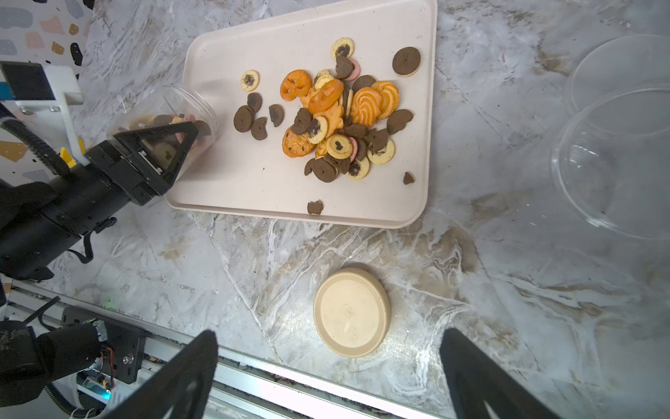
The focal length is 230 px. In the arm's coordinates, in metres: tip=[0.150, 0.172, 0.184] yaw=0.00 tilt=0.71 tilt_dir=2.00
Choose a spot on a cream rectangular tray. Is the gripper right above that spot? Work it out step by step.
Cream rectangular tray: at (232, 182)
Where the gripper would land: (385, 286)
Gap right in the picture ≈ -0.210 m
Gap up in the picture ≈ 0.125 m
Picture right, in the arm's axes = (cos(yaw), sin(yaw)) = (cos(0.00), sin(0.00)) = (1.000, 0.000)
Picture up, in the arm's axes = (-sin(yaw), cos(yaw)) = (0.000, 1.000)
Move = gap right * picture right + gap up * picture up = -0.210 * (1.000, 0.000) + 0.125 * (0.000, 1.000) = (-0.210, 0.125) m
Goal = tip + move = (0.150, 0.172) + (-0.210, 0.125) = (-0.060, 0.297) m
Length of the move = sqrt((-0.210)^2 + 0.125^2) = 0.244 m
Lined up (within 0.02 m)? 0.244 >= 0.02, so no
